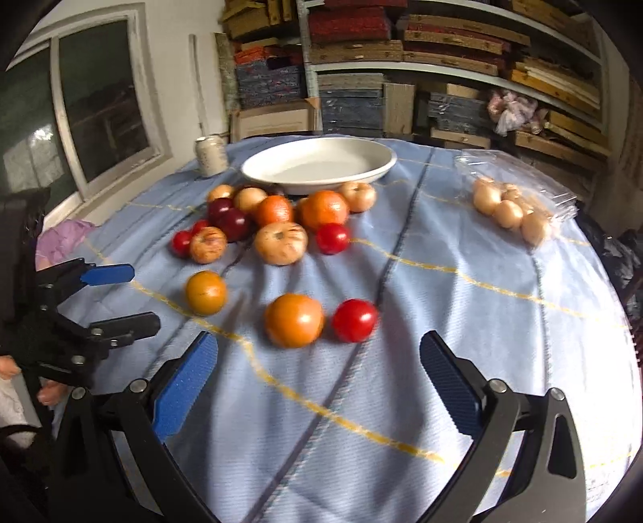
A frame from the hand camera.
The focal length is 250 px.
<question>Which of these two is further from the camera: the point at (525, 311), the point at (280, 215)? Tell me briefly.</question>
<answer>Looks like the point at (280, 215).</answer>
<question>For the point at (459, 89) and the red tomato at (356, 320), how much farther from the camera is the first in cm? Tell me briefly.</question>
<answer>79.1 cm.</answer>
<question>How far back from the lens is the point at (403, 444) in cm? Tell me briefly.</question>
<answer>11.1 cm or so.</answer>
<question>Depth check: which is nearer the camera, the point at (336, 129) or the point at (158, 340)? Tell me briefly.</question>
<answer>Looks like the point at (158, 340).</answer>
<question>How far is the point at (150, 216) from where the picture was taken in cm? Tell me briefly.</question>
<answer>39.4 cm, roughly.</answer>
